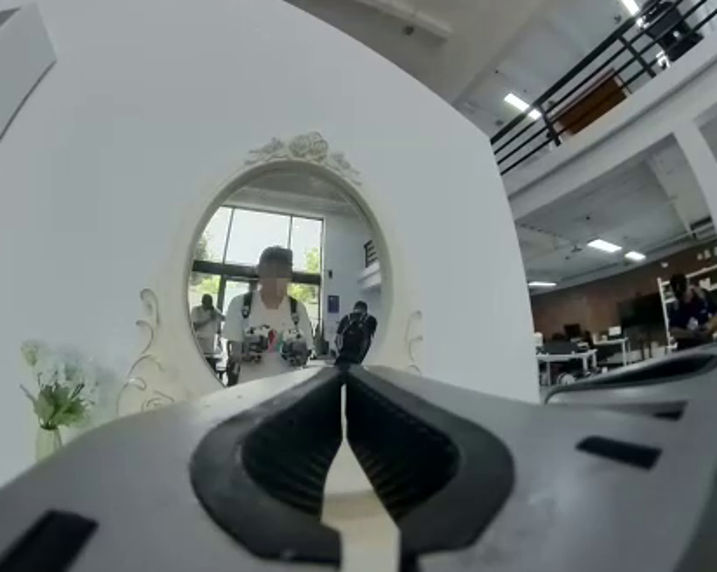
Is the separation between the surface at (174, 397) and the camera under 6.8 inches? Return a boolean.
False
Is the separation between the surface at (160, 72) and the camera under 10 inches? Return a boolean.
False
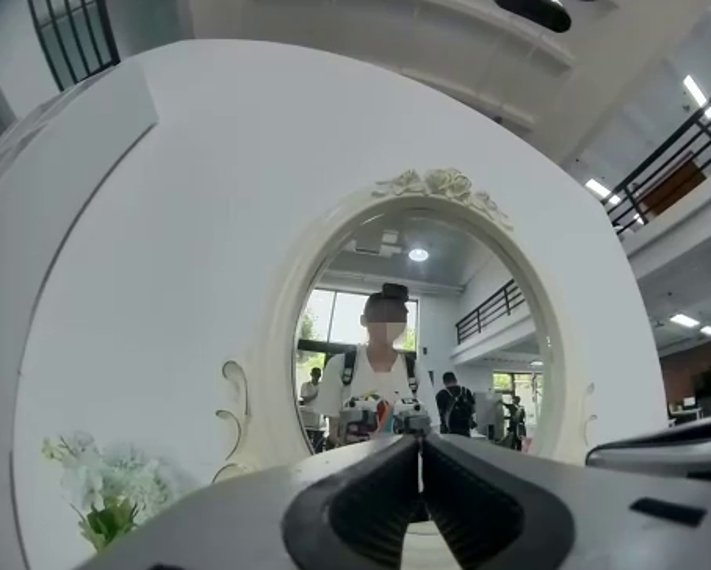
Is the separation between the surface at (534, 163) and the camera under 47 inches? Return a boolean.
True
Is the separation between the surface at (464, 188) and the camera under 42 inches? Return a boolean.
True
